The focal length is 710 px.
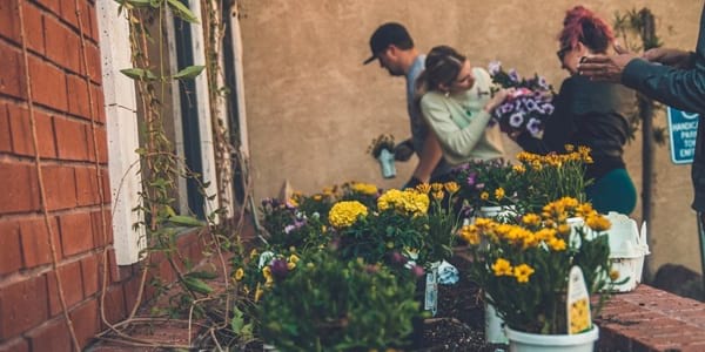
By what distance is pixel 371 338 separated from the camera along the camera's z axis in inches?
58.8

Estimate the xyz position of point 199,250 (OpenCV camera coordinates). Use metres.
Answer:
(-0.88, 0.43, 4.04)

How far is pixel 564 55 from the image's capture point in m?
4.00

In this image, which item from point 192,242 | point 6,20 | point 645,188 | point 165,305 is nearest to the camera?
point 6,20

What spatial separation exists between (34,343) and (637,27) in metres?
6.17

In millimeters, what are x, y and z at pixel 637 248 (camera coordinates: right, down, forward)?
(980, 249, 2434)

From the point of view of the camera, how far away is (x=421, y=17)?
653cm

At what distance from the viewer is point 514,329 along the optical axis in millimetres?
1755

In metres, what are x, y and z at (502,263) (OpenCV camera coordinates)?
(0.35, 0.21, 1.66)

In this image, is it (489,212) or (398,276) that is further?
(489,212)

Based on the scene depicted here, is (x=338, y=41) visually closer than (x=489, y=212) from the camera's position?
No

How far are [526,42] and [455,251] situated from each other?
3.41 metres

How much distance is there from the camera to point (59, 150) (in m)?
2.03

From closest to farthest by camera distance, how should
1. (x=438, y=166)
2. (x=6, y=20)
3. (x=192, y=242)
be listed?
1. (x=6, y=20)
2. (x=192, y=242)
3. (x=438, y=166)

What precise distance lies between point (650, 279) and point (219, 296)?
5.23 metres

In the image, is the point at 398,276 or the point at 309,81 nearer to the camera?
the point at 398,276

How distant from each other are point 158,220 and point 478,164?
5.42 feet

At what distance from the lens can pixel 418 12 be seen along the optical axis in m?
6.53

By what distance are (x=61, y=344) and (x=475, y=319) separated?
148 centimetres

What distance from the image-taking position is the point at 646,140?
641 cm

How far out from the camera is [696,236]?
6910 millimetres

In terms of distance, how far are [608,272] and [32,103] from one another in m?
1.54

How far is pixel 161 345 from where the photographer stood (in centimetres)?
216
